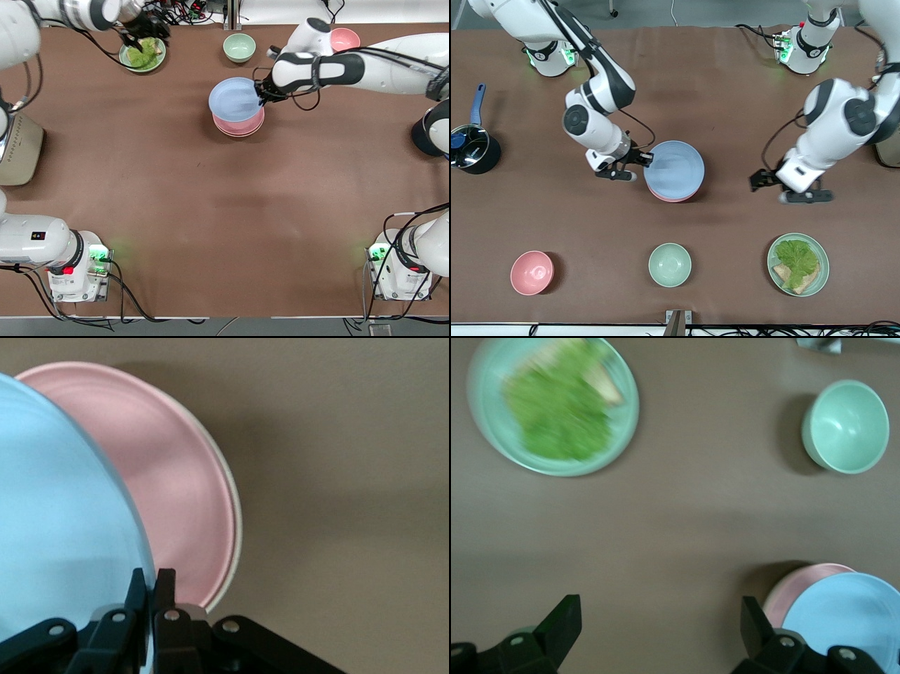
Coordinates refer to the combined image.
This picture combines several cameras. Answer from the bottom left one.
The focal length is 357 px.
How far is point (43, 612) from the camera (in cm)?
19.8
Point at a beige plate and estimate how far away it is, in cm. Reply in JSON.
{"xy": [238, 541], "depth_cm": 22.2}
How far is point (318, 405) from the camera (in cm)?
21.2
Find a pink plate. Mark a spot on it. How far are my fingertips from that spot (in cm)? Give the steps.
Where the fingertips would meet: at (154, 588), depth ~ 16.4 cm
Pink plate: at (167, 485), depth ~ 23.5 cm
Ahead = object depth - fingertip depth = 23.5 - 16.4 = 7.1 cm
Right of the fingertips ~ 0.4 cm
Down from the fingertips ~ -4.2 cm
Total distance = sqrt(ahead**2 + right**2 + down**2) = sqrt(7.1**2 + 0.4**2 + (-4.2)**2) = 8.3 cm
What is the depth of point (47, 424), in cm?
16.5
